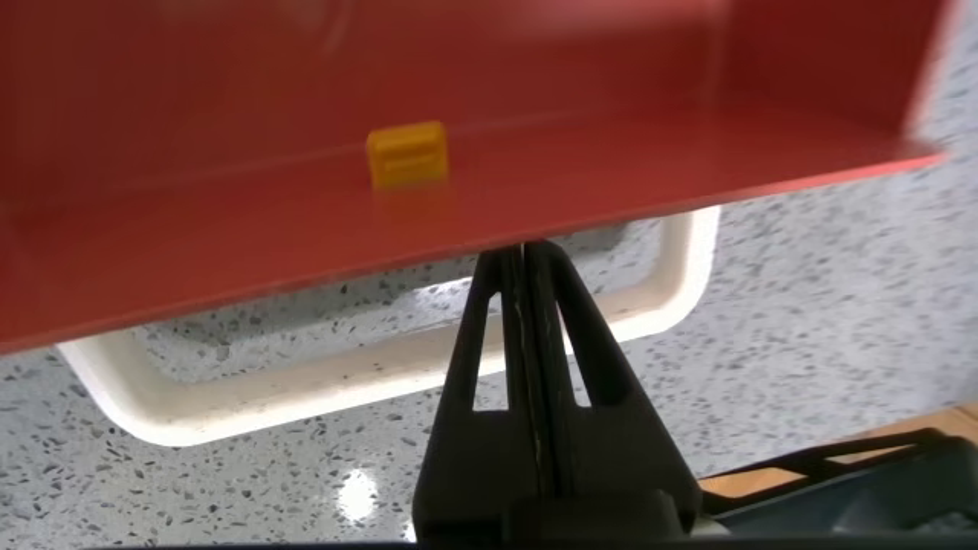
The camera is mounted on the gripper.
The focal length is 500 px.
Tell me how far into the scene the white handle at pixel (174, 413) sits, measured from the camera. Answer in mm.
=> Depth: 112 millimeters.
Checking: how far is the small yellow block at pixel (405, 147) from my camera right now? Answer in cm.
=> It's 9.2 centimeters away.
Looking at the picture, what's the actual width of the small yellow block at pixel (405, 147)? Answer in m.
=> About 0.015 meters across.
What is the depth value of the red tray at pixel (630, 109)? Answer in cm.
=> 13.5 centimeters from the camera.
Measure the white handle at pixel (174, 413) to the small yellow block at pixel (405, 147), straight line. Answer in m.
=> Around 0.081 meters.
